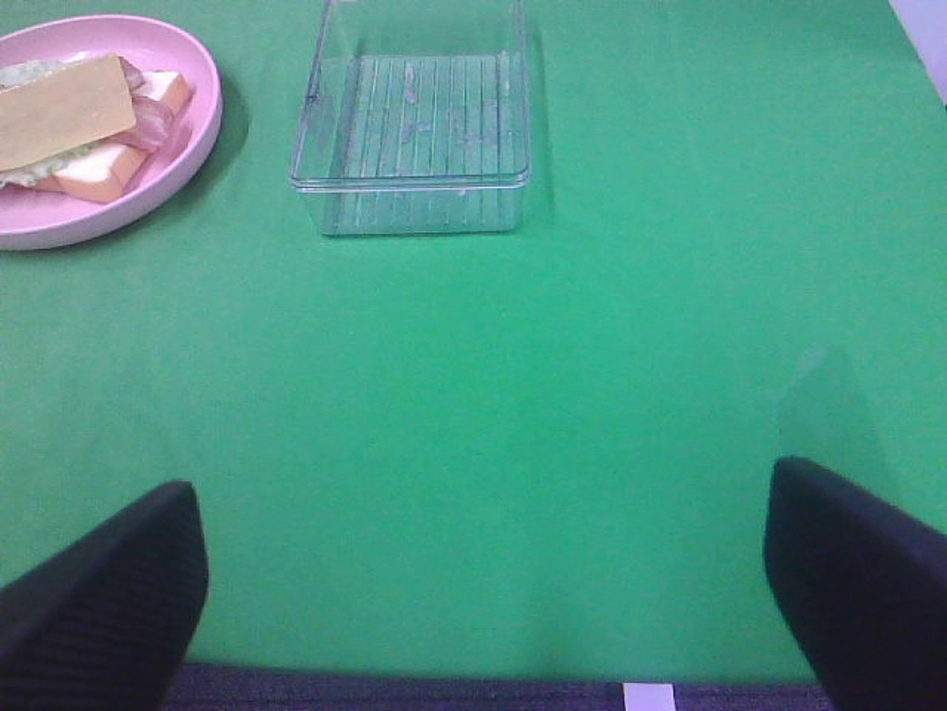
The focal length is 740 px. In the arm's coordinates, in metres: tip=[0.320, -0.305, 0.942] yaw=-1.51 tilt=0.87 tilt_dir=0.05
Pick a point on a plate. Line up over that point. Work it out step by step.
Plate: at (37, 221)
Spot straight below the gripper: (456, 653)
Offset right in the image ≈ -0.251 m
Offset up in the image ≈ 0.242 m
Image right, in the arm's axes = (cos(yaw), sin(yaw)) = (cos(-1.51), sin(-1.51)) = (0.061, -0.998)
Image up, in the arm's axes = (-sin(yaw), cos(yaw)) = (0.998, 0.061)
Move = offset right * image right + offset up * image up = -0.251 * (0.061, -0.998) + 0.242 * (0.998, 0.061) = (0.226, 0.265) m
Target = tip + move = (0.320, -0.305) + (0.226, 0.265) = (0.546, -0.040) m
Distance to move = sqrt(0.226^2 + 0.265^2) = 0.348 m
Lined up before the move (within 0.02 m)? 0.348 >= 0.02, so no
